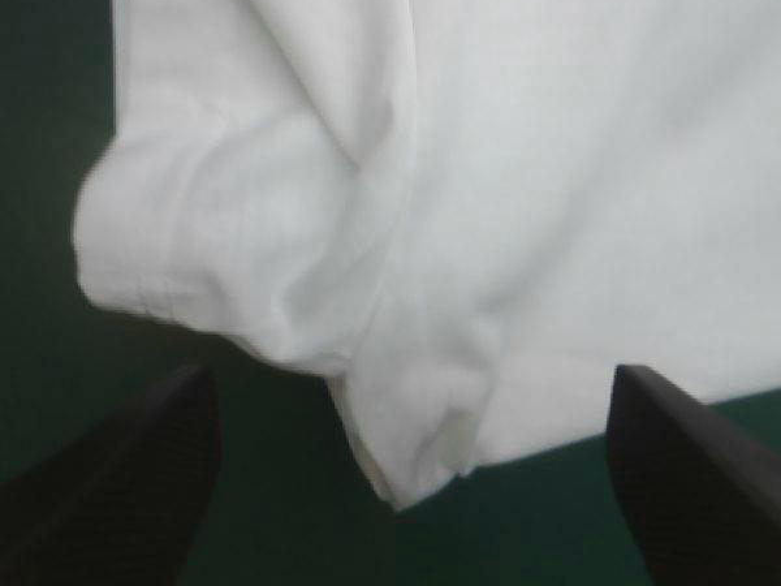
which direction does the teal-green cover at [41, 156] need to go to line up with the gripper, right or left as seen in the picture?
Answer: Right
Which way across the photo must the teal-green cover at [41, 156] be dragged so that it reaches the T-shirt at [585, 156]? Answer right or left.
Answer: Right
